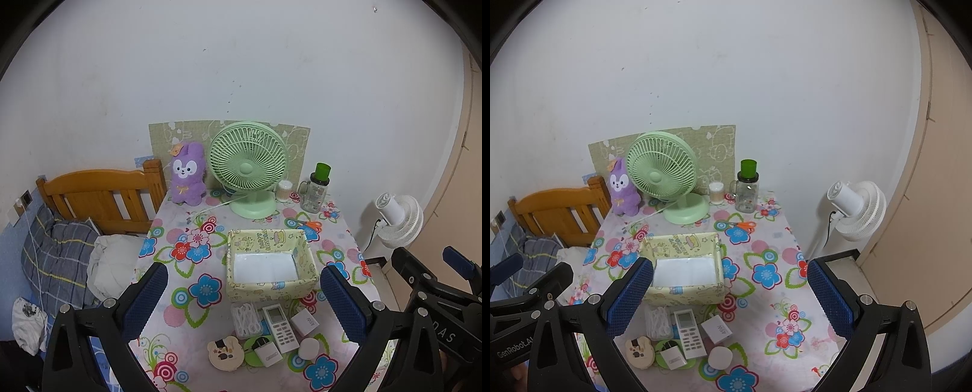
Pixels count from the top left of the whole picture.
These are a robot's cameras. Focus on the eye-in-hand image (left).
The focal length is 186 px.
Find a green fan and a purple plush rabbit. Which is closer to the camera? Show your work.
Green fan: at (248, 169), depth ~ 46.5 cm
Purple plush rabbit: at (186, 174), depth ~ 61.2 cm
Depths: 46.5 < 61.2
Answer: green fan
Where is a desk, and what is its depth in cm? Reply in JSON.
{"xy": [169, 314], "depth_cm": 36.6}
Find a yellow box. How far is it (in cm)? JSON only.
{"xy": [270, 264], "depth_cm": 48.8}
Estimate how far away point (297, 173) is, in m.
0.732
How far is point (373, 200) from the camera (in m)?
0.833
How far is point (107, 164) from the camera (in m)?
0.644
